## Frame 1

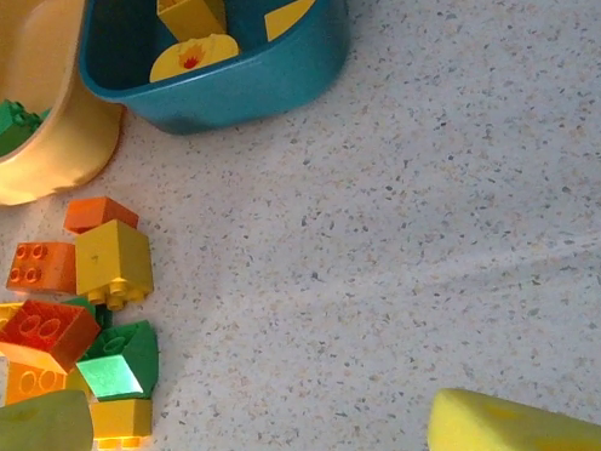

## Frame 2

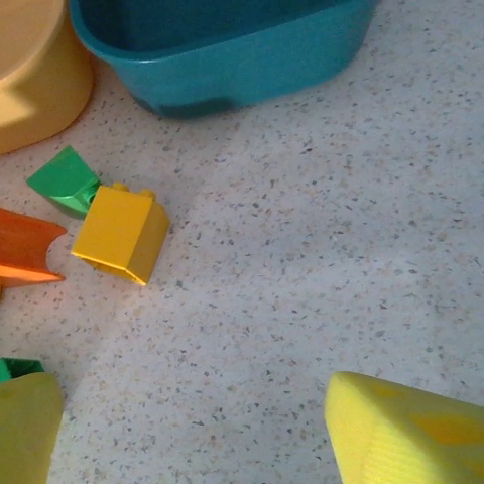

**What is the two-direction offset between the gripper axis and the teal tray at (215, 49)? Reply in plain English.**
11 millimeters right and 73 millimeters up should do it.

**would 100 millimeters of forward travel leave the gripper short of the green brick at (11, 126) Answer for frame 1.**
yes

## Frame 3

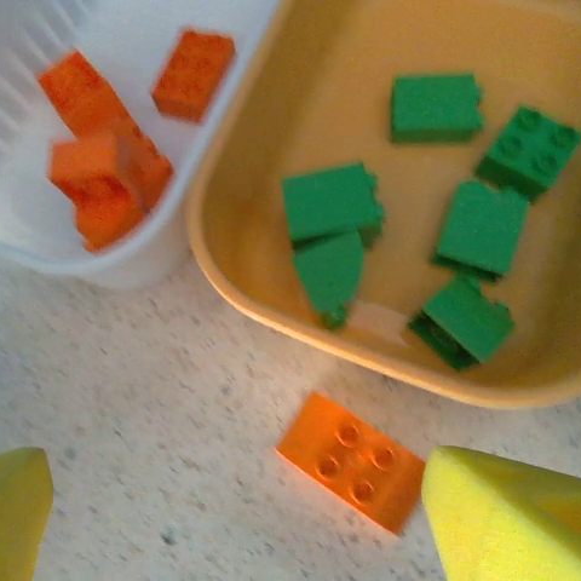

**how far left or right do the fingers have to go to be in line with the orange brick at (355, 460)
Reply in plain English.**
49 millimeters right, roughly.

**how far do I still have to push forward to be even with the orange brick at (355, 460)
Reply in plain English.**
Something like 75 millimeters.

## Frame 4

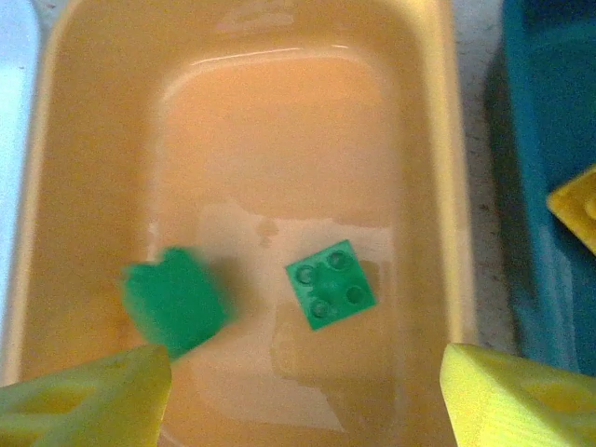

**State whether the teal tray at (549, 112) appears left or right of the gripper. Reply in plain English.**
Right, that's it.

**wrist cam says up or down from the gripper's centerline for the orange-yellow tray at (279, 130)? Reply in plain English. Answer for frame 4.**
Needs to go up.

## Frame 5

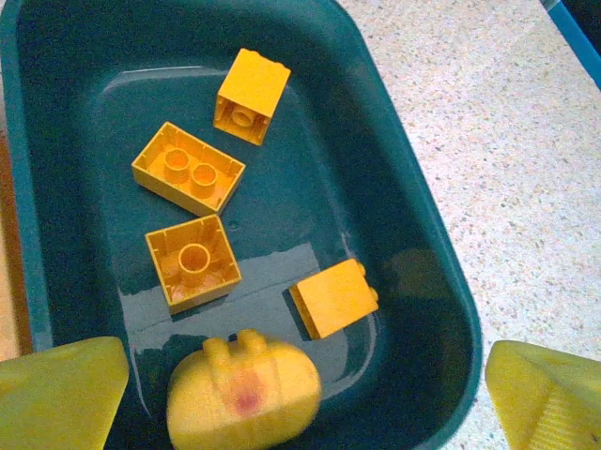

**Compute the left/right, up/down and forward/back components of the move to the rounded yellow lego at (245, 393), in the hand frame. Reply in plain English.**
The fingertips need to go 25 millimeters left, 58 millimeters down and 34 millimeters forward.

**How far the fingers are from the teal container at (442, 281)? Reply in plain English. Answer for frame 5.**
101 millimeters, roughly.

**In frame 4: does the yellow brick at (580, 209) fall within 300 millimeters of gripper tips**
yes

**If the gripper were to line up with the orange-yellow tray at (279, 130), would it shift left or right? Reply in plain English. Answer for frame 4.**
I'd say left.

